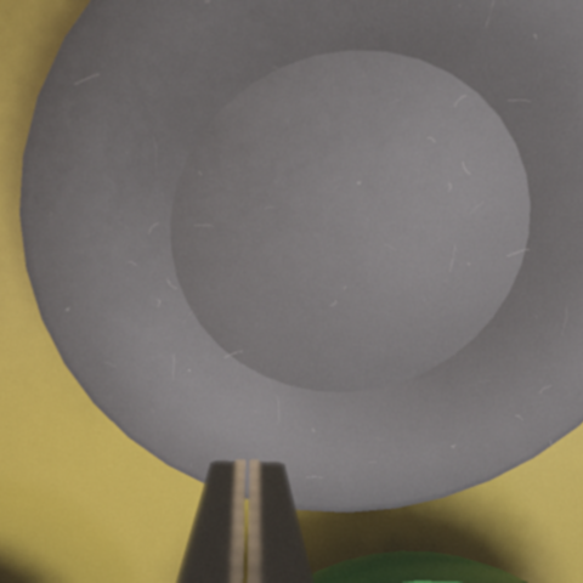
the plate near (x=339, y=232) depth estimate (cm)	18.8
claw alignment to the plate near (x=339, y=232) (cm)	2.8 to the right; 1.1 up
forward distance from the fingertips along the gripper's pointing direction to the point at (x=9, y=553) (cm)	11.8
